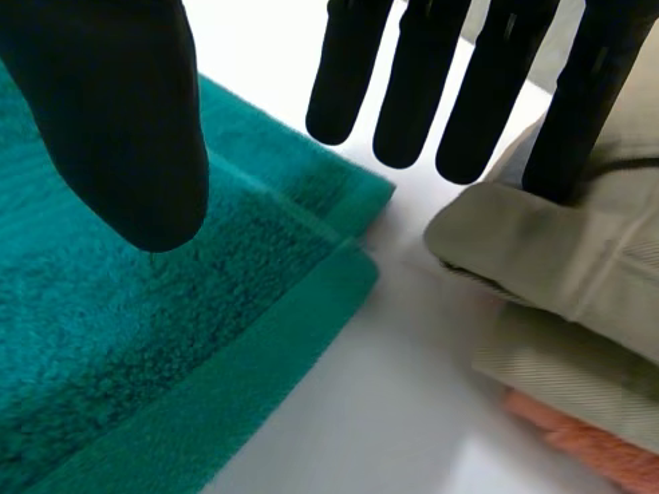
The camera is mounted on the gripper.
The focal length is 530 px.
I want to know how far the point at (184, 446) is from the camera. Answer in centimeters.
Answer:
11.5 centimeters or so.
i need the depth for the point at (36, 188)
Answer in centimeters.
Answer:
About 14.6 centimeters from the camera.
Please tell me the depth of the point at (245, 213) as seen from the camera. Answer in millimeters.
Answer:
Somewhere near 166 millimeters.
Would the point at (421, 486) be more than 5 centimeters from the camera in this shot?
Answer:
Yes
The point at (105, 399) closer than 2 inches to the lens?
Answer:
No
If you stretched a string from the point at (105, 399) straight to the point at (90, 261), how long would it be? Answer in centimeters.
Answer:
Roughly 3.8 centimeters.
